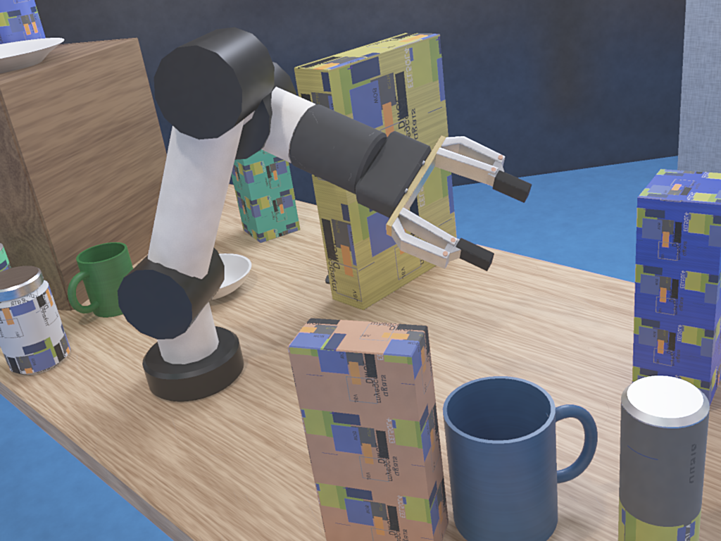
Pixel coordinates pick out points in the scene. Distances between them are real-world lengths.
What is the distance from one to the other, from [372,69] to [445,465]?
1.441 ft

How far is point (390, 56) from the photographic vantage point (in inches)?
33.84

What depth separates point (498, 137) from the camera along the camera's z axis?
331.3cm

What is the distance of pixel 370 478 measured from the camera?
21.53 inches

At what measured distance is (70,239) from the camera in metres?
1.02

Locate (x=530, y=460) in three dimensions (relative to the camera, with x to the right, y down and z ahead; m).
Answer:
(0.118, 0.131, 0.526)

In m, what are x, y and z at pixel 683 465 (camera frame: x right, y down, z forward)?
(0.203, 0.123, 0.479)

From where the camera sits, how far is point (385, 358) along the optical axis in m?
0.49

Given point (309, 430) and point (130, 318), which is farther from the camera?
point (130, 318)

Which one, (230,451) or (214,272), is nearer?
(230,451)

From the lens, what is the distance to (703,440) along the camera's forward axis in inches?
18.89

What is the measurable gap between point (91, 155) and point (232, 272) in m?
0.25

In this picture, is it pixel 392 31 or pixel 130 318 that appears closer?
pixel 130 318

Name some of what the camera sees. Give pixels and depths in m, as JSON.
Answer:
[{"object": "can", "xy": [662, 460], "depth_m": 0.479}, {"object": "mug", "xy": [511, 470], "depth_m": 0.526}]

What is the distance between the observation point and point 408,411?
50.7cm

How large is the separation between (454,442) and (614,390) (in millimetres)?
248

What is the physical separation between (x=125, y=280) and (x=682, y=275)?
1.679ft

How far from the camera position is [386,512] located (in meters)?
0.56
